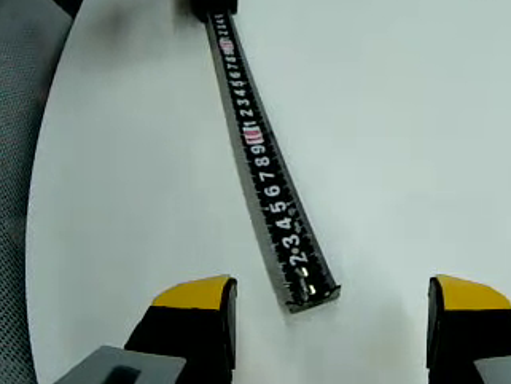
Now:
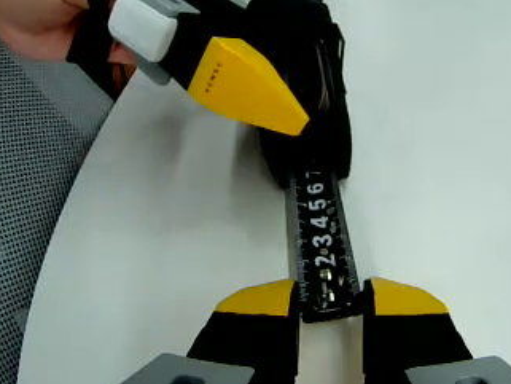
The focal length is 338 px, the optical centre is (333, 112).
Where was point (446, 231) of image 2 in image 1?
[293, 23]
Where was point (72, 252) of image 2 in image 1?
[71, 91]
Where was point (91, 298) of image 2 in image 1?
[91, 103]
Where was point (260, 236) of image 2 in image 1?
[193, 42]
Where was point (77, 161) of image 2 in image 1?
[54, 59]
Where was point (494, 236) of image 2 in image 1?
[319, 23]
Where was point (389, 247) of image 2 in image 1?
[263, 33]
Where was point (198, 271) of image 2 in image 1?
[161, 64]
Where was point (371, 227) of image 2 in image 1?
[253, 28]
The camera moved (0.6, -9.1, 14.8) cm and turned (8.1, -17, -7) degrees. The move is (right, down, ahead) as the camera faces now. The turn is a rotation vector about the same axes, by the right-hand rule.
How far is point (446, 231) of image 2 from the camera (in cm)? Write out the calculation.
Match in image 1: (293, 23)
Lens distortion: too large to triangulate
Depth by eye: about 14.4 cm
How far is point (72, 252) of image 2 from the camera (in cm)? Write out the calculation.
Match in image 1: (71, 91)
Lens distortion: too large to triangulate
Depth by eye: about 14.8 cm
